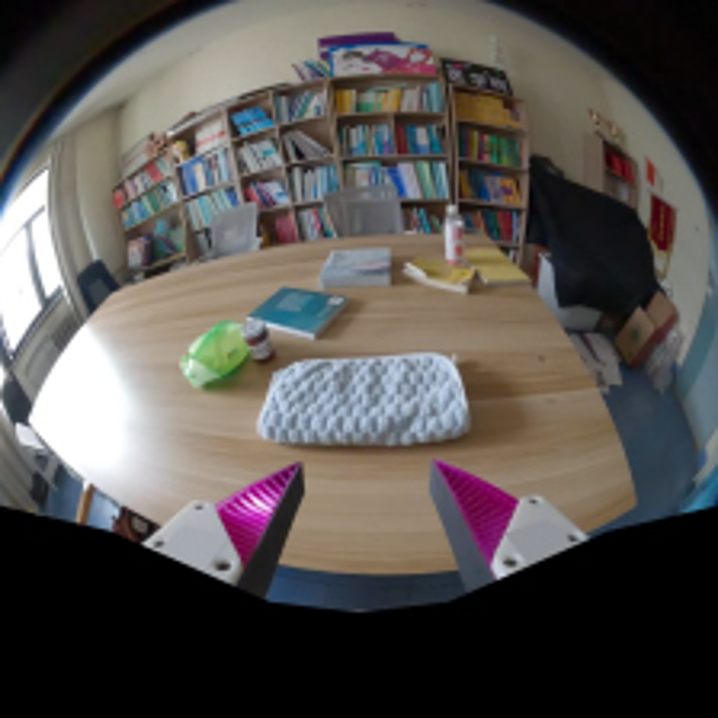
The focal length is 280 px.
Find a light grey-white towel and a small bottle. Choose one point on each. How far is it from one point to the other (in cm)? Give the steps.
Light grey-white towel: at (363, 399), depth ≈ 46.5 cm
Small bottle: at (453, 235), depth ≈ 77.2 cm
Offset across the image ≈ 52.8 cm
Depth offset = 77.2 − 46.5 = 30.7 cm
Straight-line distance = √(offset across the image² + depth offset²) = √(52.8² + 30.7²) = 61.1 cm
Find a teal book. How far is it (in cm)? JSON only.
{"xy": [299, 312], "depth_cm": 71.6}
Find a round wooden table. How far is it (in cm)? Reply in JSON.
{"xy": [193, 434], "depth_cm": 48.1}
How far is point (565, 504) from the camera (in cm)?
29.6
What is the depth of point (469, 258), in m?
0.882
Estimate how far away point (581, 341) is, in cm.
154.4
